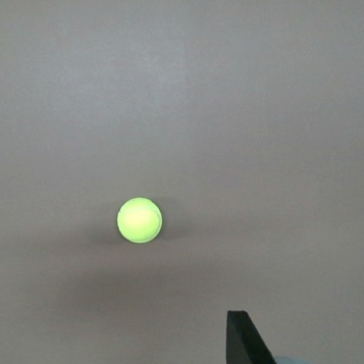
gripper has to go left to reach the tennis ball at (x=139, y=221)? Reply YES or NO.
NO

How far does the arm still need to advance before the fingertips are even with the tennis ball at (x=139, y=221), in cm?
around 38.3 cm

